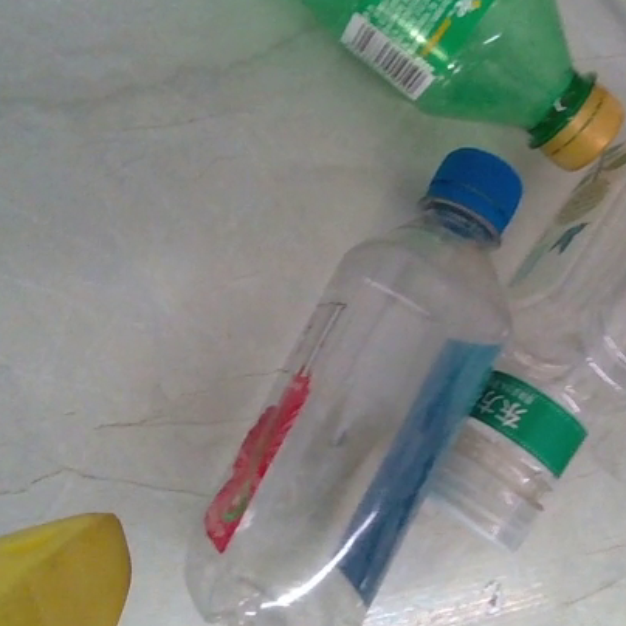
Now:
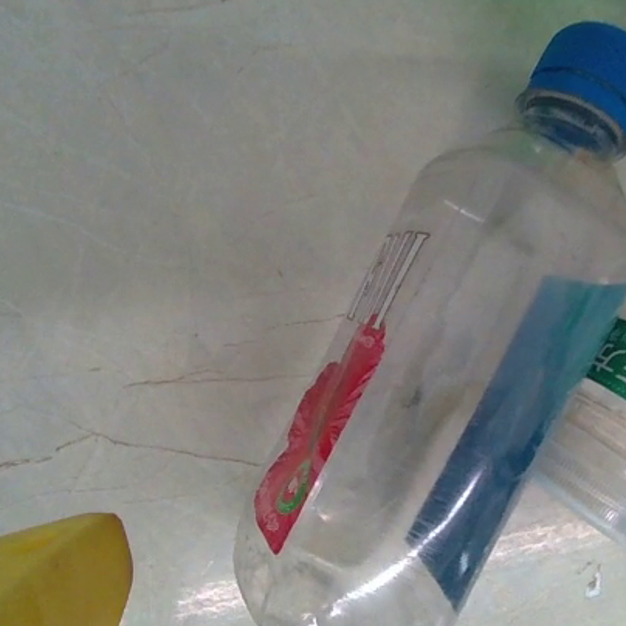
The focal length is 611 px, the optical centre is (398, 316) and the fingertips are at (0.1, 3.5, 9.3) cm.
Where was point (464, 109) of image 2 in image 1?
[379, 207]
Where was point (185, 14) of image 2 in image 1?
[159, 131]
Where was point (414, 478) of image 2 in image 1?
[331, 490]
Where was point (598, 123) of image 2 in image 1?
[477, 223]
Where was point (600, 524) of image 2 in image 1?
[485, 536]
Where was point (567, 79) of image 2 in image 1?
[454, 190]
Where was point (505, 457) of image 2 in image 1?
[406, 480]
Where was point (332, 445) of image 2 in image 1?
[267, 465]
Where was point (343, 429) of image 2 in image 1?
[276, 454]
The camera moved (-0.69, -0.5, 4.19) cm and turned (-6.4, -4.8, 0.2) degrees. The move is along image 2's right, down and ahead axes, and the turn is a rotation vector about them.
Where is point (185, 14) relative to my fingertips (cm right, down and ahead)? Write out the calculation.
Match in image 1: (159, 131)
Lens distortion: small
Corrected for the turn = (159, 131) rotated by (6.4, 4.8, -0.2) degrees = (207, 61)
Parallax in y = 61 - 14 = 47 px
Pixels from centre = 61 - 316 = -255 px
Depth = (focal length × move down - pixels from centre × move ahead) / parallax = (611 × (-0.5) - (-255) × 4.19) / 47 = (-305.5 - (-1068.45)) / 47 = 762.95 / 47 = 16.2 cm
Right of the camera ≈ -5.8 cm
Down from the camera ≈ -8.1 cm
From the fingertips = (right, down, depth) - fingertips = (-5.8, -8.1, 16.2) - (0.1, 3.5, 9.3) = (-5.9, -11.6, 6.9) cm
Would the fingertips close on that exact spot? no
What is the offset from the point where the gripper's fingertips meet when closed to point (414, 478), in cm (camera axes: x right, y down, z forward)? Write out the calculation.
Match in image 1: (331, 490)
Lens distortion: small
Corrected for the turn = (331, 490) rotated by (6.4, 4.8, -0.2) degrees = (384, 418)
Parallax in y = 418 - 478 = -60 px
Pixels from centre = 418 - 316 = 102 px
Depth = (focal length × move down - pixels from centre × move ahead) / parallax = (611 × (-0.5) - 102 × 4.19) / (-60) = (-305.5 - 427.38) / (-60) = -732.88 / (-60) = 12.2 cm
Right of the camera = (x - centre x) × depth / focal length = (414 - 398) × 12.2 / 611 = 0.3 cm
Down from the camera = (y - centre y) × depth / focal length = (478 - 316) × 12.2 / 611 = 3.2 cm
From the fingertips = (right, down, depth) - fingertips = (0.3, 3.2, 12.2) - (0.1, 3.5, 9.3) = (0.2, -0.3, 2.9) cm
Would the fingertips close on that exact spot? no
